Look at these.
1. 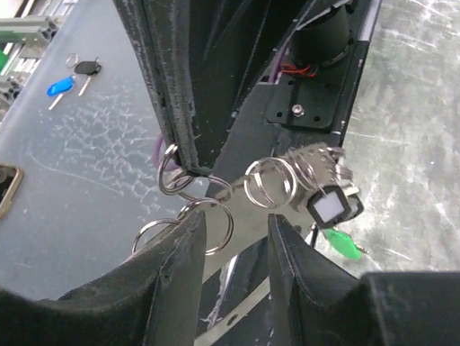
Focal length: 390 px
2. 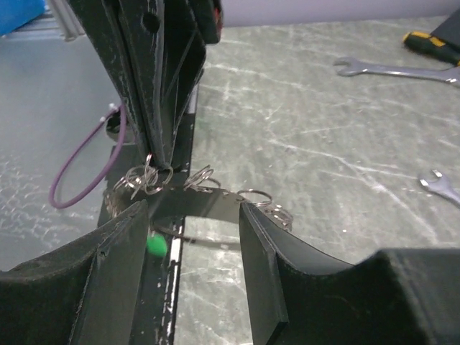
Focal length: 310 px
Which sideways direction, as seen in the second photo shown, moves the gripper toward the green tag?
left
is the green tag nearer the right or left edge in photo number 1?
right
